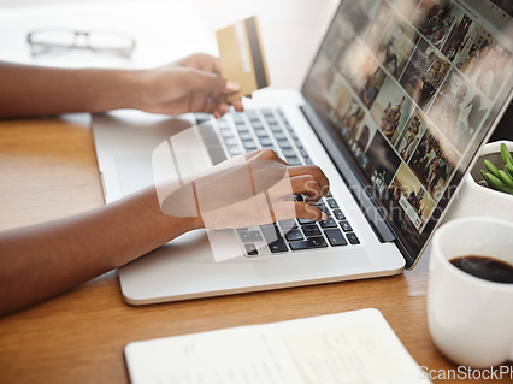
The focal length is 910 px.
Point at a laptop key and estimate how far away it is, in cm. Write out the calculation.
Position in the image: (308, 243)
Endpoints: (290, 247), (326, 242)
Apparent span = sqrt((326 - 290)**2 + (247 - 242)**2) = 36 px
Physical span ~ 3.7 cm
Distance from the camera = focal length * physical span / apparent span = 910 * 3.7 / 36 = 93.5 cm
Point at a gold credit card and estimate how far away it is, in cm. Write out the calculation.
Position in the image: (242, 55)
Endpoints: (237, 22), (248, 93)
Apparent span = sqrt((248 - 237)**2 + (93 - 22)**2) = 72 px
Physical span ~ 8.6 cm
Distance from the camera = focal length * physical span / apparent span = 910 * 8.6 / 72 = 108.7 cm
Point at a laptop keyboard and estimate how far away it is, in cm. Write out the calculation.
Position in the image: (294, 154)
Endpoints: (245, 111), (313, 248)
Apparent span = sqrt((313 - 245)**2 + (248 - 111)**2) = 153 px
Physical span ~ 17.8 cm
Distance from the camera = focal length * physical span / apparent span = 910 * 17.8 / 153 = 105.9 cm
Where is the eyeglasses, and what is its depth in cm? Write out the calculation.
Position in the image: (80, 41)
Endpoints: (27, 40), (134, 43)
Apparent span = sqrt((134 - 27)**2 + (43 - 40)**2) = 107 px
Physical span ~ 14.7 cm
Distance from the camera = focal length * physical span / apparent span = 910 * 14.7 / 107 = 125.0 cm
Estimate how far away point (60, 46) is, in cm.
122.1
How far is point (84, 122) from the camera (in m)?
1.091
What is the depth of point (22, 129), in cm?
106.0
